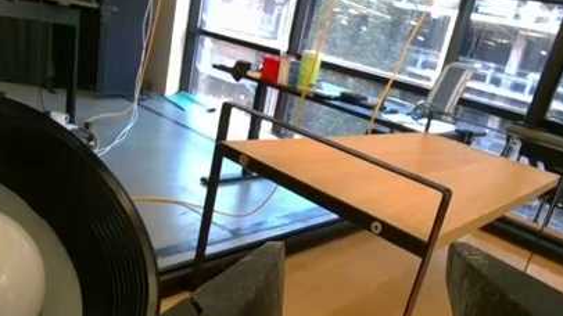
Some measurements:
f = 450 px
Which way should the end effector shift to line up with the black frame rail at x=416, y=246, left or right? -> Right
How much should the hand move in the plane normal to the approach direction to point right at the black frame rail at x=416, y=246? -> Right by 49 millimeters, down by 69 millimeters
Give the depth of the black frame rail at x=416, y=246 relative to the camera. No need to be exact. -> 262 millimeters
